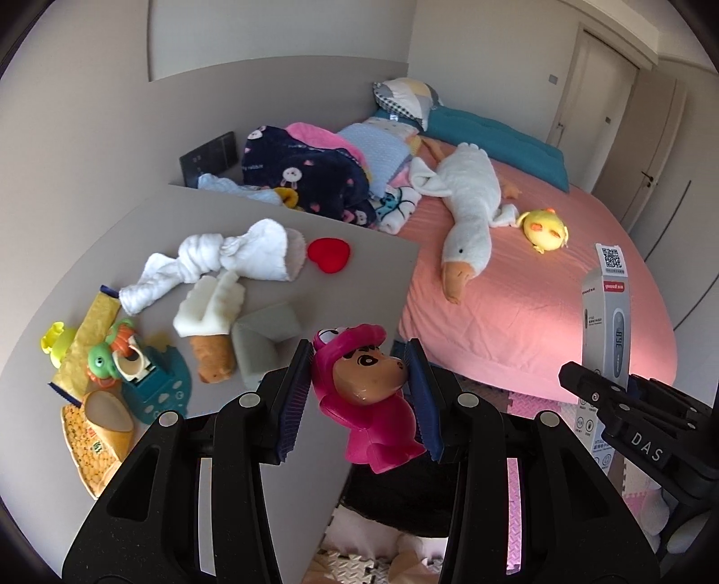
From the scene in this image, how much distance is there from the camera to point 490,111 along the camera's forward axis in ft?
6.973

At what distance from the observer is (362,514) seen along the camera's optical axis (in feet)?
1.652

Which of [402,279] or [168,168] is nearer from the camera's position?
[402,279]

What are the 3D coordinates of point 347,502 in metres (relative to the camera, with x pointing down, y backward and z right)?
(0.537, -0.530, -0.033)

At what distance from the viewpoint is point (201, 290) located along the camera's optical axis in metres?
0.219

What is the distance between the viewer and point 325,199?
52.2 cm

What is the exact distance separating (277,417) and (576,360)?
40.88 inches

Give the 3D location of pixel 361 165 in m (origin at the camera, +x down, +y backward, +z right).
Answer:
(-0.274, -0.593, 0.001)

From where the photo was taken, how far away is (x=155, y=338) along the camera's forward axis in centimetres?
22.0

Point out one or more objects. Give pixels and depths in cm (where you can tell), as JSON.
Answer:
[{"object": "plush white goose", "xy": [467, 210], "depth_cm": 81.3}, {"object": "snack packet", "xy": [90, 444]}, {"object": "red heart", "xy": [329, 254], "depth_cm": 29.8}, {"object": "knotted white towel", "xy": [210, 260], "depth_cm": 25.7}, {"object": "grey folded sock", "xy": [265, 341], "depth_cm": 20.9}, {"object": "worktop", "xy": [372, 287], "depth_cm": 29.8}]

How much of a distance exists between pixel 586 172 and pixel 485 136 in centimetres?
306.6

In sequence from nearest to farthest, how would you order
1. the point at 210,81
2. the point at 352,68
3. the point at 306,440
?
the point at 306,440 < the point at 210,81 < the point at 352,68

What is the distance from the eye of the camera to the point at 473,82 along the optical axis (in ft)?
6.455

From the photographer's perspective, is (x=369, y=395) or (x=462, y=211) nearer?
(x=369, y=395)

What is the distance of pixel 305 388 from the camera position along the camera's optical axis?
10.2 centimetres

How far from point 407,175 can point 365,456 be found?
3.119 feet

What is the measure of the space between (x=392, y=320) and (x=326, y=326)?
6.5 centimetres

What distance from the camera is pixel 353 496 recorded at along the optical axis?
665 mm
